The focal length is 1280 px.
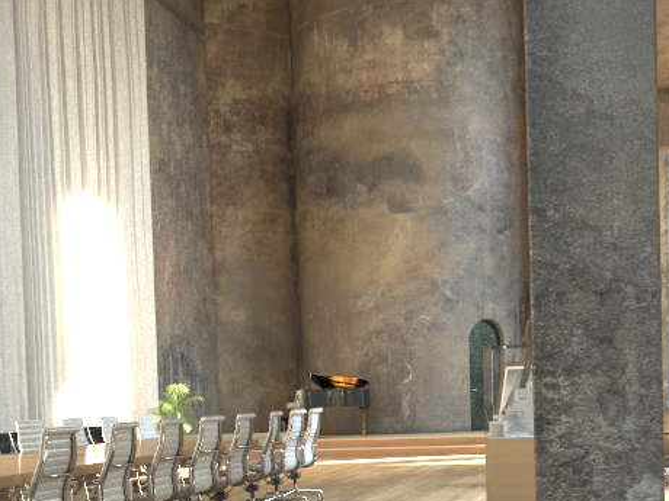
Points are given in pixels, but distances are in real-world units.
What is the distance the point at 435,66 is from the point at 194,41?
4.94 metres

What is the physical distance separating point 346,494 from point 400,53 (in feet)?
45.4

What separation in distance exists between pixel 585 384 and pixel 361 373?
21852 mm

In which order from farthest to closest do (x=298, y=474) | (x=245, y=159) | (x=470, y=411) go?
(x=245, y=159) → (x=470, y=411) → (x=298, y=474)

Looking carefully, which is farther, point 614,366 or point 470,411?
point 470,411

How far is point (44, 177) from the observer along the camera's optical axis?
19.3m

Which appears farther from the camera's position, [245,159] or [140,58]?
[245,159]

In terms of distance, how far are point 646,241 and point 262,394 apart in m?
23.2

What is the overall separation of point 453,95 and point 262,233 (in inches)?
194

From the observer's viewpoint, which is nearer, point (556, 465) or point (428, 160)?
point (556, 465)

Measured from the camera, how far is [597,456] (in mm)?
4473

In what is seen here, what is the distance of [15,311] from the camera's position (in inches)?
707

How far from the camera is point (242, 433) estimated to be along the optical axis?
35.2ft

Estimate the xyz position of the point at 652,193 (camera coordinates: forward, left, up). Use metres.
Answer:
(4.53, -1.10, 0.19)

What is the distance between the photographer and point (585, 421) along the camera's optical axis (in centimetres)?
449

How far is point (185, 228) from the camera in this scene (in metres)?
25.7

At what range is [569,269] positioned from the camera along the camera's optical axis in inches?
180

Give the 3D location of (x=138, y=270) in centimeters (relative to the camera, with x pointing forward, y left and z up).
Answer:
(2255, 342, -36)

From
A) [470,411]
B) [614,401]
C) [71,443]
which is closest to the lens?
[614,401]

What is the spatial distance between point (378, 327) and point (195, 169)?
4927mm

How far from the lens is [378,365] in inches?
1028

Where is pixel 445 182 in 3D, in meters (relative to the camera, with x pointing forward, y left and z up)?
(26.39, -2.24, 1.33)

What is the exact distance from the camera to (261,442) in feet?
39.1
